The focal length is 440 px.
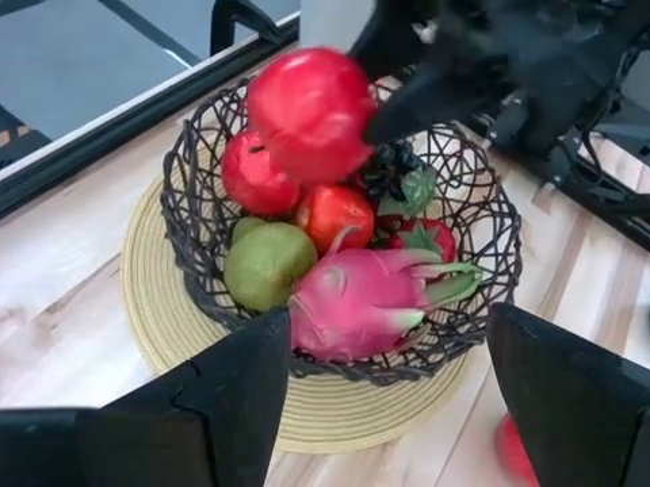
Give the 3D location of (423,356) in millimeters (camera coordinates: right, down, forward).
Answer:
(75, 86, 329)

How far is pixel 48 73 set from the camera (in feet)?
5.45

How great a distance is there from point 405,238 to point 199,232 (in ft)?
0.61

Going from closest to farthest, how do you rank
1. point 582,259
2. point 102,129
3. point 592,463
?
point 592,463 → point 102,129 → point 582,259

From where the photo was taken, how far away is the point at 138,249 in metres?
0.42

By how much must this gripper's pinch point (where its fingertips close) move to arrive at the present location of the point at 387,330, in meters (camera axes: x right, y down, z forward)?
(0.030, 0.043, 0.208)

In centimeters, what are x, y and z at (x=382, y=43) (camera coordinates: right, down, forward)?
(3.7, -12.8, 28.0)

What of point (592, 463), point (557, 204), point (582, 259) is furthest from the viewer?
point (557, 204)

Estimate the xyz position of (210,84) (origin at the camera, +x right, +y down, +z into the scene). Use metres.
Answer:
(-0.138, -0.193, 0.541)

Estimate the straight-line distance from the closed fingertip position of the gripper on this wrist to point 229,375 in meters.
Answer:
0.05

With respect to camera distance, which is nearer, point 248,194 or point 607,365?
point 607,365

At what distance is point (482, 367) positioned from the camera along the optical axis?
0.44 m

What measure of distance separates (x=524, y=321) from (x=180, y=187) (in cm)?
38.7

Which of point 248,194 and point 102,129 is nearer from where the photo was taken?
point 248,194

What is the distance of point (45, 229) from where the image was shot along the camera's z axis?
16.20 inches

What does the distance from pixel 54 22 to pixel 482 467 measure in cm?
216.0

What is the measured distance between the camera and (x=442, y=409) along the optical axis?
406 millimetres

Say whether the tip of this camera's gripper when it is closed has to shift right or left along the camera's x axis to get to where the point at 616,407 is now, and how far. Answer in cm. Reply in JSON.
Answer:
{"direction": "right", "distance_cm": 2.4}

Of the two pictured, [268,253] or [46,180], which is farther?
[46,180]

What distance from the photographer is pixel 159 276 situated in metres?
0.41

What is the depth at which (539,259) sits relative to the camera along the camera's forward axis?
0.53m

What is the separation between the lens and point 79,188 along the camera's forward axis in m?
0.44

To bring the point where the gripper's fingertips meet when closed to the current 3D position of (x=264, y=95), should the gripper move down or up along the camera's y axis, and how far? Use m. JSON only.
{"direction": "up", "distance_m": 0.104}

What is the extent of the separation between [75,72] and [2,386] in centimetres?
168.9

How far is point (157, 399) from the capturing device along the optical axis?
0.06 metres

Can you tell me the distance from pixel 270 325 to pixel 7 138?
1.68m
